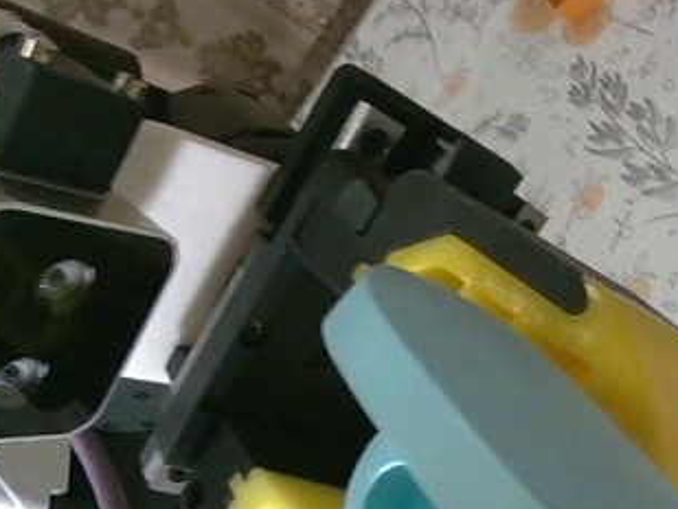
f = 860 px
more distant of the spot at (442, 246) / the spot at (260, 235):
spot at (260, 235)
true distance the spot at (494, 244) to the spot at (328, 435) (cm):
6.3
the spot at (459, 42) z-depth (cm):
53.7
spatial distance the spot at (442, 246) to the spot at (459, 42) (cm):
42.4
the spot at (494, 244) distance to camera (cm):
13.2
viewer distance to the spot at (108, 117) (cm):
13.6
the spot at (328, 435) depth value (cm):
17.4
